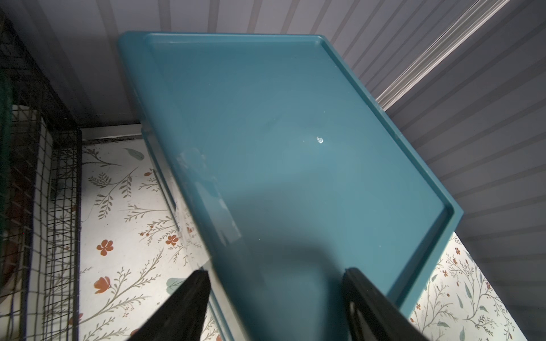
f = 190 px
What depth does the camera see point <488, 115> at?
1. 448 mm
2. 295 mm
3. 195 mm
1

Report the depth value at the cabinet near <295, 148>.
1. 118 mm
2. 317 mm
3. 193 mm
1

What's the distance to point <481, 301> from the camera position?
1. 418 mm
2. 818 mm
1

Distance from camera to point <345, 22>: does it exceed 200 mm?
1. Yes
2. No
1

